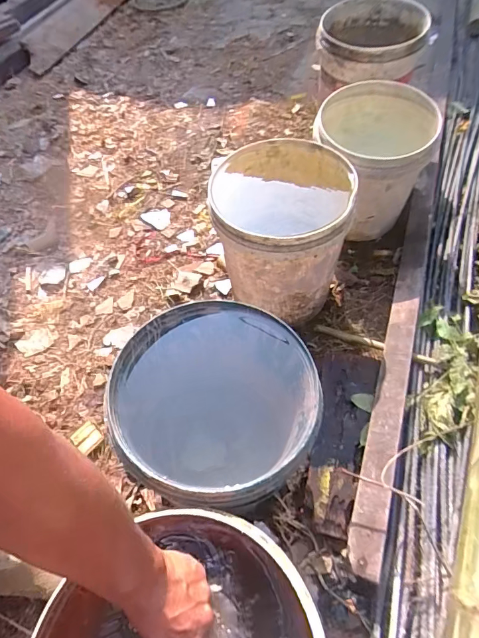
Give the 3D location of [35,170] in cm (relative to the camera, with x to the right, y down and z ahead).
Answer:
(-76.5, -55.9, 146.6)

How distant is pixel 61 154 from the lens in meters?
1.514

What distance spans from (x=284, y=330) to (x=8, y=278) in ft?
3.128

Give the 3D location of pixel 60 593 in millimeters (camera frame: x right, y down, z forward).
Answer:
(-202, 310, 440)

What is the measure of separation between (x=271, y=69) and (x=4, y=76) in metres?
1.232

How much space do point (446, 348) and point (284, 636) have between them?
2.224 feet

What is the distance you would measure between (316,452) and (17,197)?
4.347ft

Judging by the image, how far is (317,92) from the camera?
150.3cm

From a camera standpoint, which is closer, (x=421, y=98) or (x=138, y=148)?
(x=421, y=98)

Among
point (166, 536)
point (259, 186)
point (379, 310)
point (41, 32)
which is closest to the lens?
point (166, 536)

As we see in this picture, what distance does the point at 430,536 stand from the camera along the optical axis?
2.286 feet

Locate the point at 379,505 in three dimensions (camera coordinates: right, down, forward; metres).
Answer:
(0.243, 0.324, 0.679)

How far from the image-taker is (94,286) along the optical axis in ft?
3.827

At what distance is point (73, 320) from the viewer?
1.097 meters

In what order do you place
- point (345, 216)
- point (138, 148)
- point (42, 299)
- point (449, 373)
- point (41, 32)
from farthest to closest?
point (41, 32) → point (138, 148) → point (42, 299) → point (449, 373) → point (345, 216)

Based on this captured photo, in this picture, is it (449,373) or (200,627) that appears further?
(449,373)

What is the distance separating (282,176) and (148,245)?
51.1 cm

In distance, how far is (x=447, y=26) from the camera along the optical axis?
72.30 inches

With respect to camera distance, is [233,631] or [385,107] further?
[385,107]

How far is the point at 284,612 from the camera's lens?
0.433 metres

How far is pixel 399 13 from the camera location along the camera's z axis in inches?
49.92

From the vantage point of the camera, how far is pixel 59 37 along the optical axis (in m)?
1.911

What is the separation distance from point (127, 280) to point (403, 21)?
122.1 centimetres
